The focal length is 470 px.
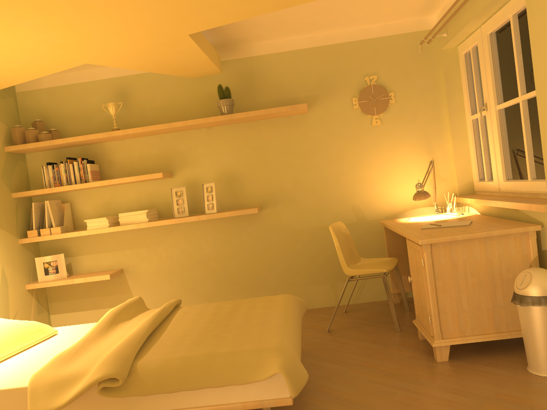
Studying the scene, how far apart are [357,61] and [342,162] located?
883mm

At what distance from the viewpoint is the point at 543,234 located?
2.70 m

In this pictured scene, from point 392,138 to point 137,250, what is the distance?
2.50 meters

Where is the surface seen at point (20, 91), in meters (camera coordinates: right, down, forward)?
(-2.31, -1.04, 4.33)

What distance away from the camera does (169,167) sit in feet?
14.0

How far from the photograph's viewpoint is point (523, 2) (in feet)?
9.29

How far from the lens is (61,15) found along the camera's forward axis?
8.04 ft

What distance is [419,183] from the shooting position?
3689mm

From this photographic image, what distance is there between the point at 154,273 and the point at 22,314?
1120mm

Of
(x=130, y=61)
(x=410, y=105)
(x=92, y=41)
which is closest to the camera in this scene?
(x=92, y=41)

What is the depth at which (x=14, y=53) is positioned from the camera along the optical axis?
2.91 metres

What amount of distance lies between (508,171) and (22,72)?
3.51 metres

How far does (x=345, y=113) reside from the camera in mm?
4161

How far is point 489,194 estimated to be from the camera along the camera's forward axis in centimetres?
378

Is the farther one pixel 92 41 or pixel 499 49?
pixel 499 49

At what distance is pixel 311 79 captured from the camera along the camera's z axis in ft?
13.7

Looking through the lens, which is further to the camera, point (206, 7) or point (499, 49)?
point (499, 49)

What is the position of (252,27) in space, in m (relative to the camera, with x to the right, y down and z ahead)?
(-0.17, -1.40, 3.74)

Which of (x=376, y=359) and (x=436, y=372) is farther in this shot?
(x=376, y=359)

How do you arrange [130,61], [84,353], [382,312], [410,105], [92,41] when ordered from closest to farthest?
[84,353] < [92,41] < [130,61] < [382,312] < [410,105]

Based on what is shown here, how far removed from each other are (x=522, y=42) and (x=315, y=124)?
173 centimetres

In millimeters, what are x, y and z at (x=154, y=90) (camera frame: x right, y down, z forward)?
(-1067, -1029, 4253)

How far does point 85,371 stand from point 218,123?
7.98 feet
